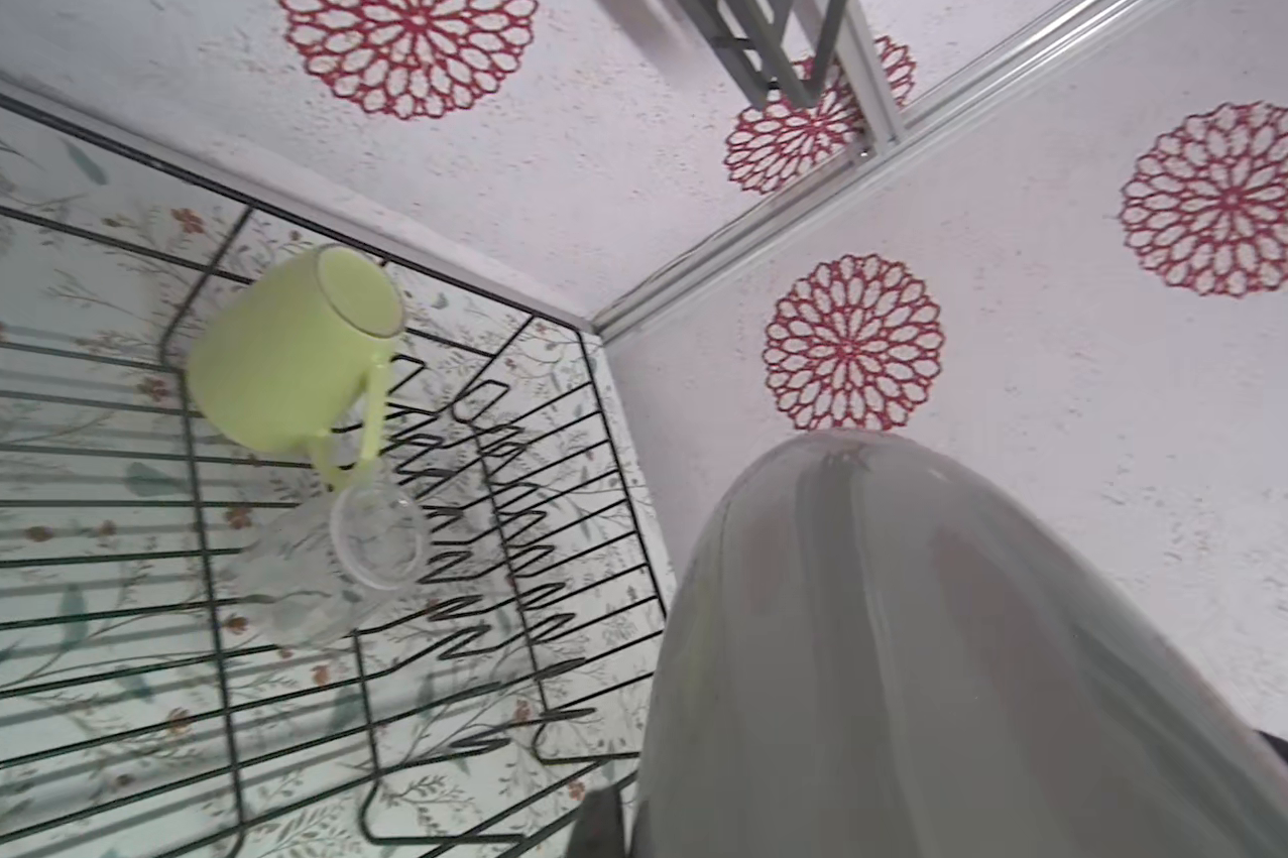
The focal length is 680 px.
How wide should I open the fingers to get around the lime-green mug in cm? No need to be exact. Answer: 9 centimeters
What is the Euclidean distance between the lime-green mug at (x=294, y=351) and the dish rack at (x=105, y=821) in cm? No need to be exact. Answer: 21 centimeters
